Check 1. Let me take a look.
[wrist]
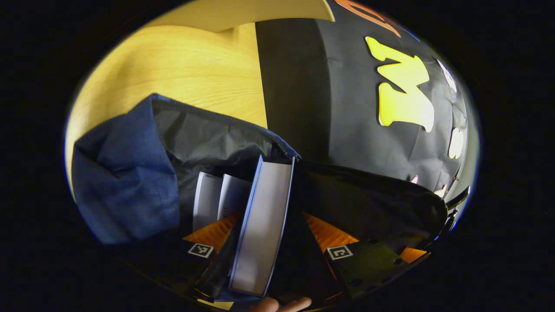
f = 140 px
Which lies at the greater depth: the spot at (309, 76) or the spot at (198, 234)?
The spot at (309, 76)
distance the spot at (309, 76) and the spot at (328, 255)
Around 41.0cm
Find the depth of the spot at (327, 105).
Around 32.4cm
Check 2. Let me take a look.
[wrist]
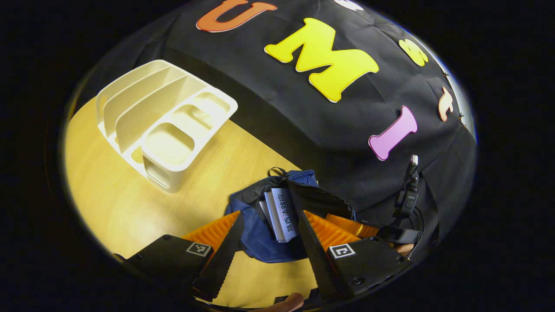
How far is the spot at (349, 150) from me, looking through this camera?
Around 50.3cm
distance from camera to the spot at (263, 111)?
Around 55.1cm
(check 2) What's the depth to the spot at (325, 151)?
Around 54.0cm
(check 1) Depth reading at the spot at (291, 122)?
Around 35.7cm
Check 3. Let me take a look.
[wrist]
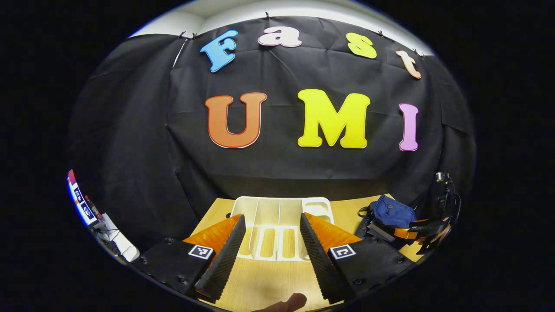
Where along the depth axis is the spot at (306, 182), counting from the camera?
Around 70.1cm
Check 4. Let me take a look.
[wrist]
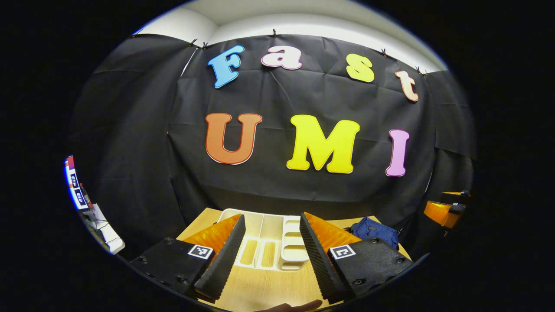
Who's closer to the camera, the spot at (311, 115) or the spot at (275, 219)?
The spot at (275, 219)
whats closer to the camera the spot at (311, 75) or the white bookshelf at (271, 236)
The white bookshelf at (271, 236)
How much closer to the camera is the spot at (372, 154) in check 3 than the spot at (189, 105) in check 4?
21.5cm
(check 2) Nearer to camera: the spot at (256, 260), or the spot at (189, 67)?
The spot at (256, 260)
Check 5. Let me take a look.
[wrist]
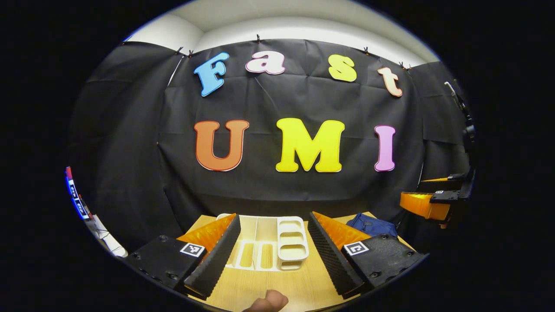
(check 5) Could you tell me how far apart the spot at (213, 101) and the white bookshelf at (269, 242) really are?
Around 99.1cm
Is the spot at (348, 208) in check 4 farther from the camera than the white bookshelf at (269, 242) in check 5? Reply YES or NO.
YES
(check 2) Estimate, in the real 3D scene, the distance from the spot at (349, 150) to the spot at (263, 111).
Around 40.2cm
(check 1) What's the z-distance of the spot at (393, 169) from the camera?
Around 32.4cm
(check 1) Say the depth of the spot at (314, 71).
Around 29.8cm
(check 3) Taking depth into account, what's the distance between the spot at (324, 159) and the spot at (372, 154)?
Around 27.6cm
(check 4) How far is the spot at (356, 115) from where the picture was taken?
Around 67.3cm
